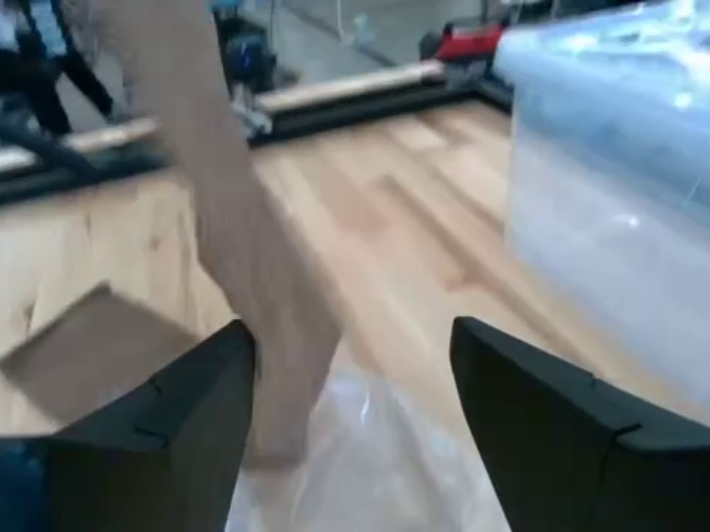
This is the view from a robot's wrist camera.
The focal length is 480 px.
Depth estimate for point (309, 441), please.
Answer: 26.8cm.
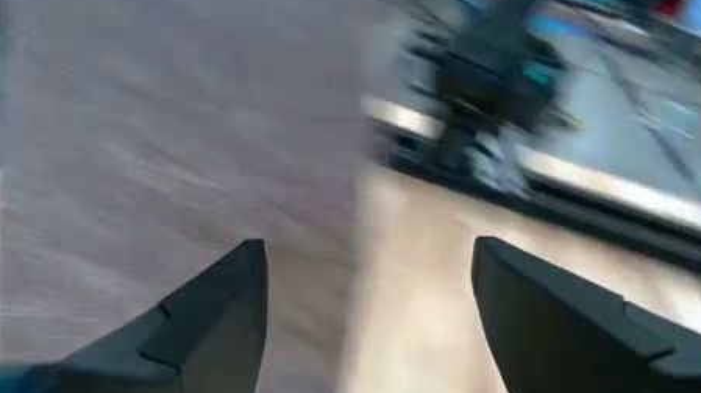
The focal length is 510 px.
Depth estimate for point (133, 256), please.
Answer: 12.6cm.
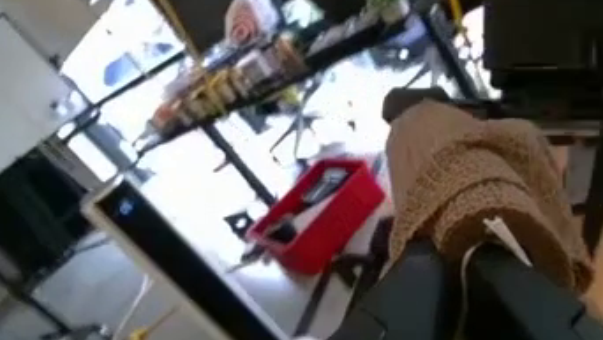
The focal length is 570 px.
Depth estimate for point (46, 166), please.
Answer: 499.4cm.
